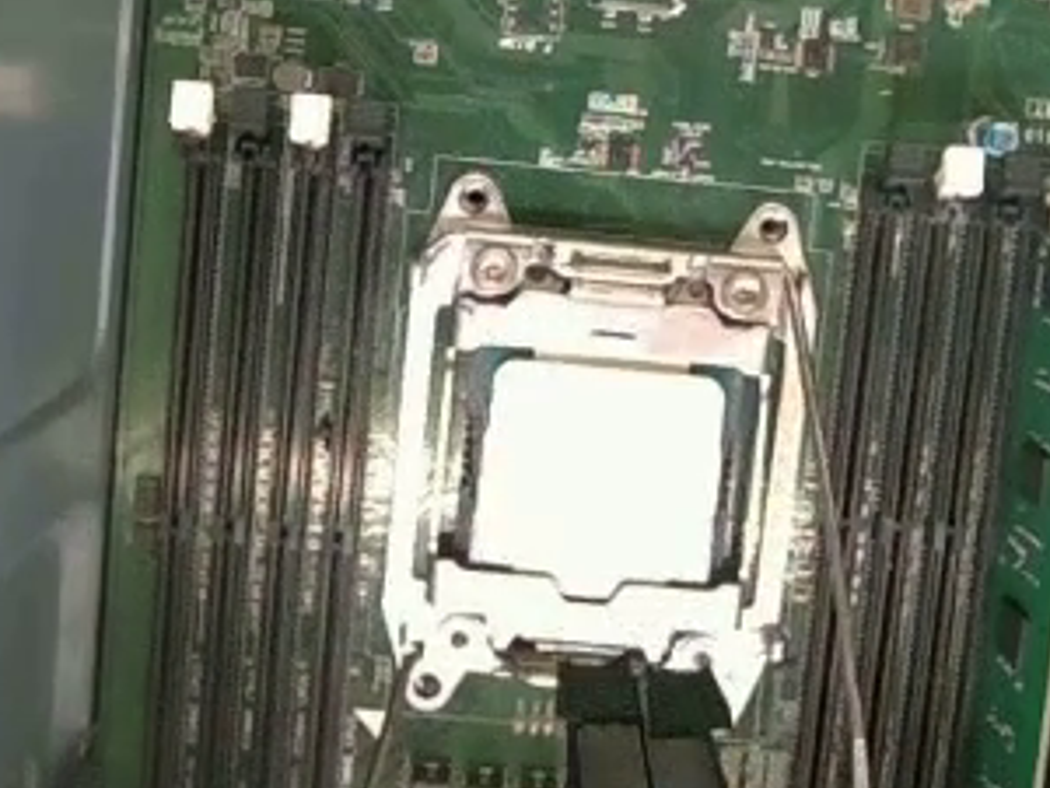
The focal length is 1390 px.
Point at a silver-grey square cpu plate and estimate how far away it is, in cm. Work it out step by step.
Pixel: (607, 467)
Edge pixels: (478, 471), (722, 490)
Span in the image = √((722 − 478)² + (490 − 471)²) = 245 px
Real span ≈ 4.6 cm
Depth = focal length × real span / span in the image = 1390 × 4.6 / 245 = 26.1 cm
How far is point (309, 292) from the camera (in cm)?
25.9
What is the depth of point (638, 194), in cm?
26.2
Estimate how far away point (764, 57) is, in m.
0.261
